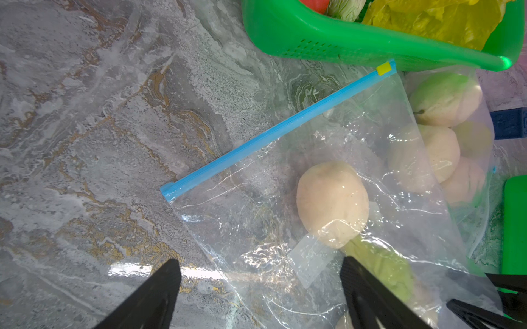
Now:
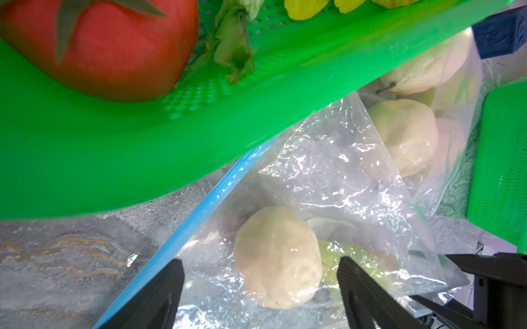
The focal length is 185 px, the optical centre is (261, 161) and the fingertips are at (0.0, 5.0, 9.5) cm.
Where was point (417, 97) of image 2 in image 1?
[440, 127]
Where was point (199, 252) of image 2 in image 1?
[256, 175]
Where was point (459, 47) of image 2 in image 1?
[472, 94]
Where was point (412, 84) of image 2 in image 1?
[437, 112]
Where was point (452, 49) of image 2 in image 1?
[466, 93]
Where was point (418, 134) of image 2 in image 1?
[443, 143]
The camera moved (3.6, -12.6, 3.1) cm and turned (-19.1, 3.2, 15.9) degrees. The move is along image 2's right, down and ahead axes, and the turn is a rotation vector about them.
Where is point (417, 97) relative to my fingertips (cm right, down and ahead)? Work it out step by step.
Same point in image 1: (440, 127)
Lens distortion: small
Without the rotation = (440, 127) rotated by (19.1, -3.2, -15.9) degrees = (423, 5)
Disparity in y = 5 - 97 = -92 px
Pixels from centre = 5 - 161 = -156 px
Depth = (focal length · move down - pixels from centre · move ahead) / disparity = (185 · (-12.6) - (-156) · 3.1) / (-92) = (-2331 - (-483.6)) / (-92) = -1847.4 / (-92) = 20.1 cm
Right of the camera ≈ 17.0 cm
Down from the camera ≈ -6.5 cm
From the fingertips = (right, down, depth) - fingertips = (17.0, -6.5, 20.1) - (0.0, 5.0, 9.5) = (17.0, -11.5, 10.6) cm
If I closed now, would that point be between the fingertips? no
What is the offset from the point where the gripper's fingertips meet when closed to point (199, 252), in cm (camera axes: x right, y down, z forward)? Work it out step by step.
Same point in image 1: (256, 175)
Lens distortion: small
Without the rotation = (256, 175) rotated by (19.1, -3.2, -15.9) degrees = (241, 115)
Disparity in y = 115 - 252 = -137 px
Pixels from centre = 115 - 161 = -46 px
Depth = (focal length · move down - pixels from centre · move ahead) / disparity = (185 · (-12.6) - (-46) · 3.1) / (-137) = (-2331 - (-142.6)) / (-137) = -2188.4 / (-137) = 16.0 cm
Right of the camera ≈ -5.3 cm
Down from the camera ≈ 7.4 cm
From the fingertips = (right, down, depth) - fingertips = (-5.3, 7.4, 16.0) - (0.0, 5.0, 9.5) = (-5.3, 2.4, 6.5) cm
If I closed now, would that point be between the fingertips? no
